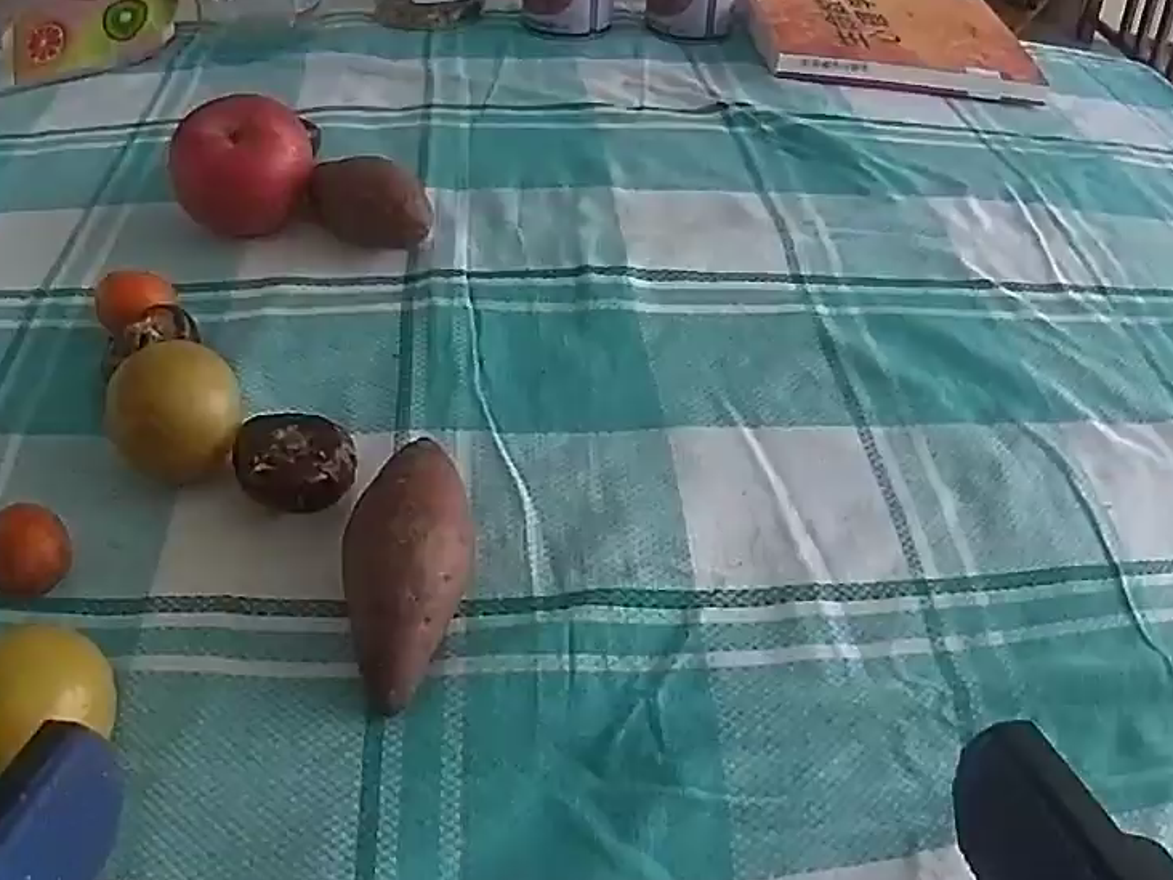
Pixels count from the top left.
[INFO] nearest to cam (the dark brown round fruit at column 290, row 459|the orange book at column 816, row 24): dark brown round fruit
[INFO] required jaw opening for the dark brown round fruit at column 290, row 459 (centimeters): 4.0
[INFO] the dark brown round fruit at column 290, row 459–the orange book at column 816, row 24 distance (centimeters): 49.4
